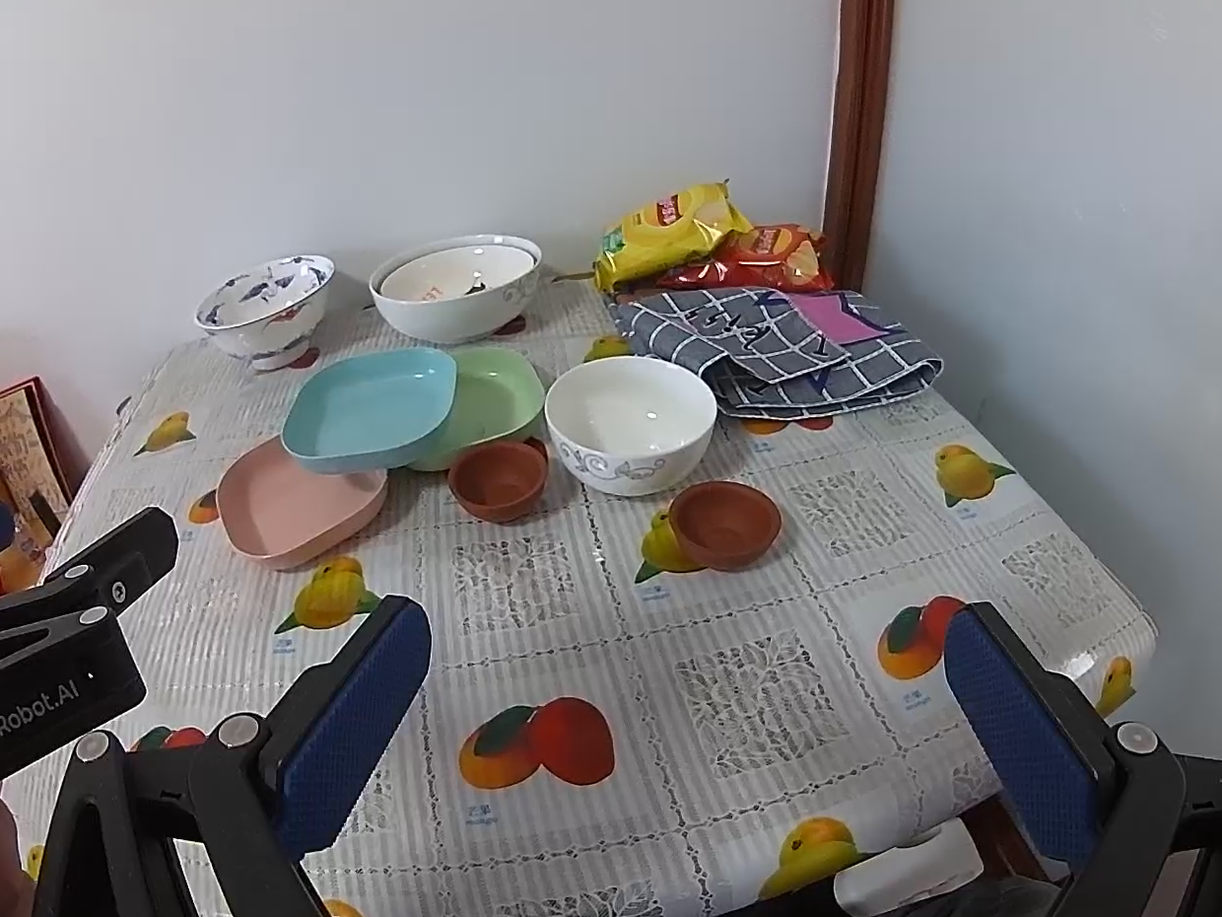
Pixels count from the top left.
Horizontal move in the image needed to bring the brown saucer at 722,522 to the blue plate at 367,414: left.
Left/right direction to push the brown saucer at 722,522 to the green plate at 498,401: left.
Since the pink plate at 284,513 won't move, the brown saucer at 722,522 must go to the left in the image to meet it.
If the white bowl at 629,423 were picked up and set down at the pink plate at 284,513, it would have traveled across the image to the left.
